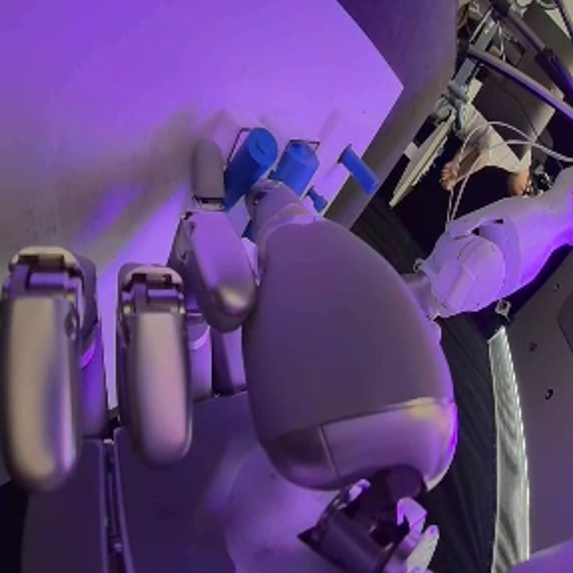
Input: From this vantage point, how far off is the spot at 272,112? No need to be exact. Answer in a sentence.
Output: I'd say 0.14 m.
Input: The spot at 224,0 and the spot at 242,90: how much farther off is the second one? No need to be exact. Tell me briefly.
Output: 0.04 m more distance.
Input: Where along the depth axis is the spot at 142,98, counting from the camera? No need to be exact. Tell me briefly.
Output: Roughly 0.08 m from the viewpoint.
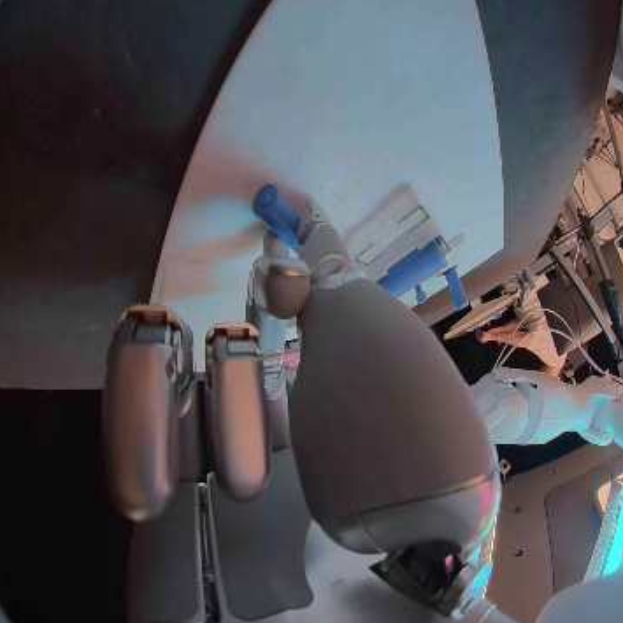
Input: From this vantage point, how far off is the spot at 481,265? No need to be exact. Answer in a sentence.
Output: I'd say 0.34 m.
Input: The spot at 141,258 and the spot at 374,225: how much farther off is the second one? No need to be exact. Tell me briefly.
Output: 0.04 m more distance.
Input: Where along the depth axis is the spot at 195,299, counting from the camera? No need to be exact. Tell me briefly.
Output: Roughly 0.16 m from the viewpoint.
